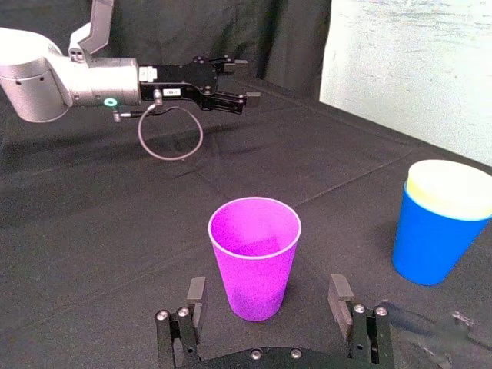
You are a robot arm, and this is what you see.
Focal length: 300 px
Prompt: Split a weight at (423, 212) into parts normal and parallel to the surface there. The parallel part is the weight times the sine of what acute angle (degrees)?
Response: ~86 degrees

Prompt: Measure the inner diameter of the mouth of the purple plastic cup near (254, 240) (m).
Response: ~0.060 meters

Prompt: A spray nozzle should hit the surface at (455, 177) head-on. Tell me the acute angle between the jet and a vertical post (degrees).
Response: ~4 degrees

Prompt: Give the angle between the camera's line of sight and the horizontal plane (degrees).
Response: ~33 degrees

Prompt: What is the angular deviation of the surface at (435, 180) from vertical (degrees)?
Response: ~84 degrees

